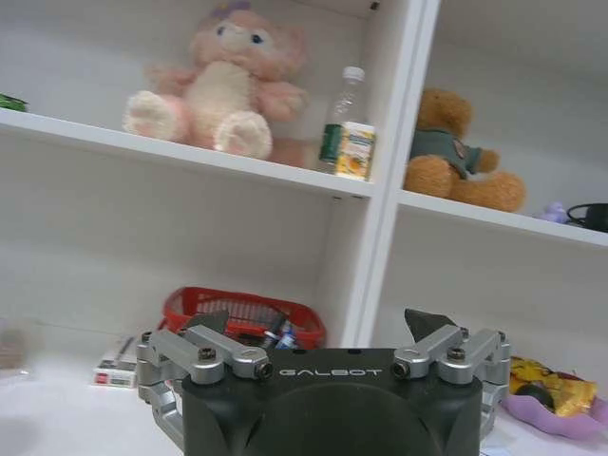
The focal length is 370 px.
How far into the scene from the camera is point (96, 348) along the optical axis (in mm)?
622

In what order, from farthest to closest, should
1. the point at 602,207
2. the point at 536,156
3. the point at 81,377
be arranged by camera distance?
the point at 536,156 → the point at 602,207 → the point at 81,377

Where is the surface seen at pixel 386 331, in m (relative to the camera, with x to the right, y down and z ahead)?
(0.179, 0.205, 0.762)

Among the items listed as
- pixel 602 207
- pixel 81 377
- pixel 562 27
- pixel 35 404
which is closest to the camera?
pixel 35 404

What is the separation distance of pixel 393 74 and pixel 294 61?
19.7 cm

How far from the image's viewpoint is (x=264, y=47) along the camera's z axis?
1.903 ft

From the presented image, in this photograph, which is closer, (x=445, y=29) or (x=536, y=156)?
(x=445, y=29)

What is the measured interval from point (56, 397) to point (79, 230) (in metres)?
0.30

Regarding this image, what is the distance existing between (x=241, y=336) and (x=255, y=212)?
0.26 meters

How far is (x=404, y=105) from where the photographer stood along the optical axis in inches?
18.90

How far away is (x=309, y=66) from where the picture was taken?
69.2cm

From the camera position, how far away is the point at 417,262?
75.5cm

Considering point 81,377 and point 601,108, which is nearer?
point 81,377

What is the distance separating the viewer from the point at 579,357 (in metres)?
0.82

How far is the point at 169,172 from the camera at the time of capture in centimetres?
67.9

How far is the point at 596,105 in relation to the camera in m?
0.77

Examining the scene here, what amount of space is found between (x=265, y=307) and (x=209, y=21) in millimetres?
507

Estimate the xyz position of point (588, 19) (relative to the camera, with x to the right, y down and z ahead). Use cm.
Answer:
(45.3, -33.1, 57.6)

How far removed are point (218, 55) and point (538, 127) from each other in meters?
0.65

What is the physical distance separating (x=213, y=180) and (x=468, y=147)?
46.5cm

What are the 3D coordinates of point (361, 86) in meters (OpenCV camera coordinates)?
(0.098, -0.225, 0.578)

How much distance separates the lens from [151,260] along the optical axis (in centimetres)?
68.8

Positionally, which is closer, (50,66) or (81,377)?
(81,377)
